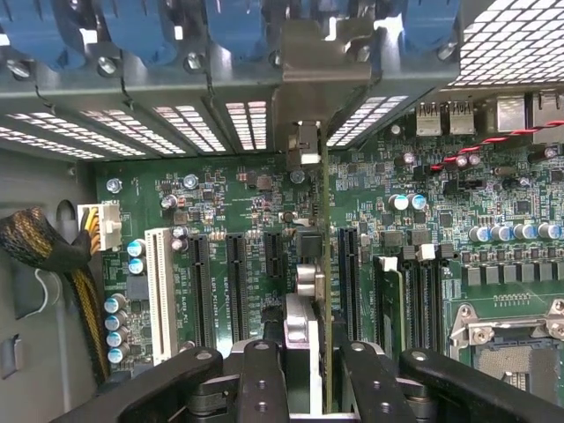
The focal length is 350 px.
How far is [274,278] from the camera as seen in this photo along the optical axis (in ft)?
0.632

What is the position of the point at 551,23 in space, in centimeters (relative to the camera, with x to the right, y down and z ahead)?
(8.1, -5.8, 10.3)

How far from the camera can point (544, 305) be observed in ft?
0.653

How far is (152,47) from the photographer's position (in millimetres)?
74

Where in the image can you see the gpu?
[323,264]

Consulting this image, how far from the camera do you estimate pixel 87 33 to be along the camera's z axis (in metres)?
0.079

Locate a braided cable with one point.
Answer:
[34, 243]

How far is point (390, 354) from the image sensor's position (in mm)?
182

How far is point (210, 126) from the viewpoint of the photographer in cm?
12.4

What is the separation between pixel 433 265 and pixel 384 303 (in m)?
0.034

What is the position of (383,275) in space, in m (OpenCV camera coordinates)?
(0.054, 0.032, 0.183)

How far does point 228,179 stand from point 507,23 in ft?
0.448

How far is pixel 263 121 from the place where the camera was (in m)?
0.121

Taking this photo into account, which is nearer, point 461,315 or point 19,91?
point 19,91

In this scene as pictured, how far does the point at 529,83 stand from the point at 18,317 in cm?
24.4

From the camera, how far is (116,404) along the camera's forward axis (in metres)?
0.079

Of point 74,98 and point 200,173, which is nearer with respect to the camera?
point 74,98

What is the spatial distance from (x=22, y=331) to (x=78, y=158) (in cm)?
8.1
